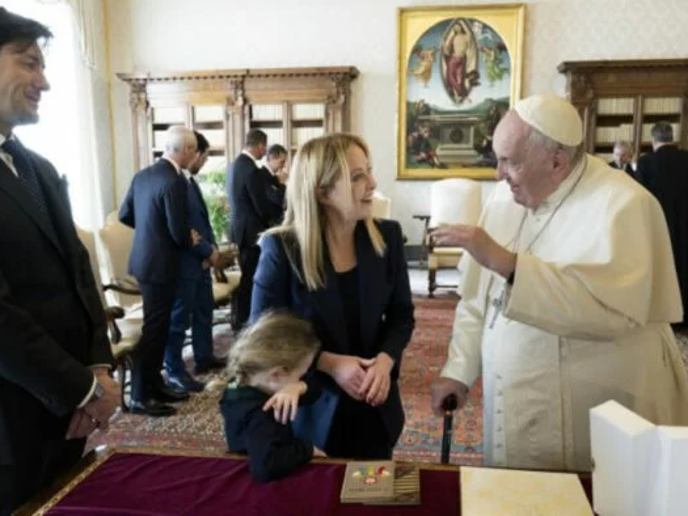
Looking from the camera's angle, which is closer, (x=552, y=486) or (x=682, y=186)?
(x=552, y=486)

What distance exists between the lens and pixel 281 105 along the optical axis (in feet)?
28.4

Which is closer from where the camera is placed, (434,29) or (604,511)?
(604,511)

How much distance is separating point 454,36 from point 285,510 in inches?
329

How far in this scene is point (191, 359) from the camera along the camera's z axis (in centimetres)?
485

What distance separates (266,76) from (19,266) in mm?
7619

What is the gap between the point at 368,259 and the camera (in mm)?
1760

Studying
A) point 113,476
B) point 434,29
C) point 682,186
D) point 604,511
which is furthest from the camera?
point 434,29

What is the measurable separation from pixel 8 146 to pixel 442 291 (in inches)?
243

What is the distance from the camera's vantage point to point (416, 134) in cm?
880

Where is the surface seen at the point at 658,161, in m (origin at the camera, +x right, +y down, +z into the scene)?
(2.93, -0.90, 5.61)

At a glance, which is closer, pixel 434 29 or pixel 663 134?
pixel 663 134

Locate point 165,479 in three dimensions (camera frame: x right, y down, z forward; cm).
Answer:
(-39, 48, 129)

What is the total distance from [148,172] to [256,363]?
270 centimetres

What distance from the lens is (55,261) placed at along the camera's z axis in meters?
1.49

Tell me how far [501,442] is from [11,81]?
1555 millimetres

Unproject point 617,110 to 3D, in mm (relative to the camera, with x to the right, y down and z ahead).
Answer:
(3754, -2022, 8243)

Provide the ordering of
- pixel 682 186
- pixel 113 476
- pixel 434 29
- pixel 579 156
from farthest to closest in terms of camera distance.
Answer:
pixel 434 29 > pixel 682 186 > pixel 579 156 > pixel 113 476

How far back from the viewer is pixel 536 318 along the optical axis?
1.39 m

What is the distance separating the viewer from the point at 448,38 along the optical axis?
851 centimetres

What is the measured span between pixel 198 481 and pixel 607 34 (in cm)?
885

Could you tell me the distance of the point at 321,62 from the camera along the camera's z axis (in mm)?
8746

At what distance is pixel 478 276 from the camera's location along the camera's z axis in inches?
71.9
